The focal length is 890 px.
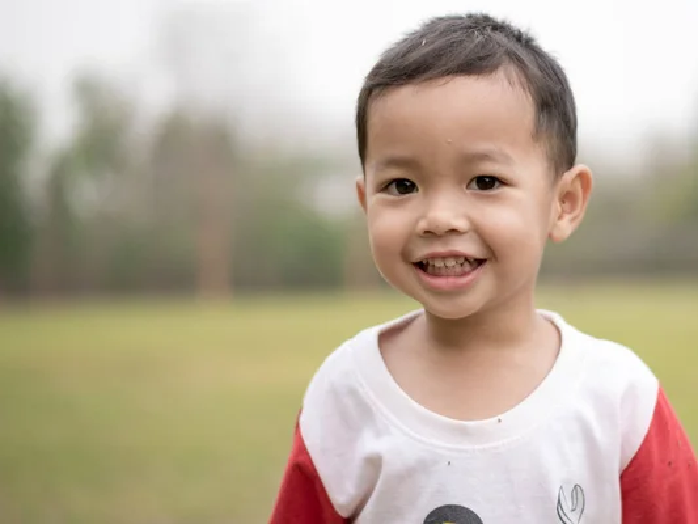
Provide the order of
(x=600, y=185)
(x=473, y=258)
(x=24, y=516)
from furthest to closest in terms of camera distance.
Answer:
1. (x=600, y=185)
2. (x=24, y=516)
3. (x=473, y=258)

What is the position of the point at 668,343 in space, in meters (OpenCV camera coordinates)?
(2.04, 0.52, 5.67)

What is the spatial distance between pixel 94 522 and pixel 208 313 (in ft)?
18.2

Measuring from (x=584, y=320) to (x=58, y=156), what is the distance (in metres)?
4.20

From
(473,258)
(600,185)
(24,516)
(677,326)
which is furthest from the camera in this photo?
(600,185)

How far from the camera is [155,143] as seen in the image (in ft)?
26.7

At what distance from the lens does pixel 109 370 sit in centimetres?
506

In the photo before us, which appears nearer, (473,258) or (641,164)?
(473,258)

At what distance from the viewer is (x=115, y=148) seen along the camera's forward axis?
740cm

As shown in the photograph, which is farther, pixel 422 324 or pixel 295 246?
pixel 295 246

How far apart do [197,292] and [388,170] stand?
23.7ft

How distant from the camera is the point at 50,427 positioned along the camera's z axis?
3658 mm

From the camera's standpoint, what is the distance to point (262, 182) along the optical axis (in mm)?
8911

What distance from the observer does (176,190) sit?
826cm

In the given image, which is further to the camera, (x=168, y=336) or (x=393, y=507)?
(x=168, y=336)

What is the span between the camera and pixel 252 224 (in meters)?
8.68

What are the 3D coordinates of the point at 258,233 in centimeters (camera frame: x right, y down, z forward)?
(-88, -28, 867)

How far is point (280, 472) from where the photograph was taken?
306 cm

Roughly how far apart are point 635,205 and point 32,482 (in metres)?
7.06

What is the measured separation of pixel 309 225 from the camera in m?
8.55

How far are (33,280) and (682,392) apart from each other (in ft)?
15.3

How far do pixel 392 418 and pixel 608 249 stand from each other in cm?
812

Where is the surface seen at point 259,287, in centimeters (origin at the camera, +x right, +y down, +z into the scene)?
(-86, 25, 857)
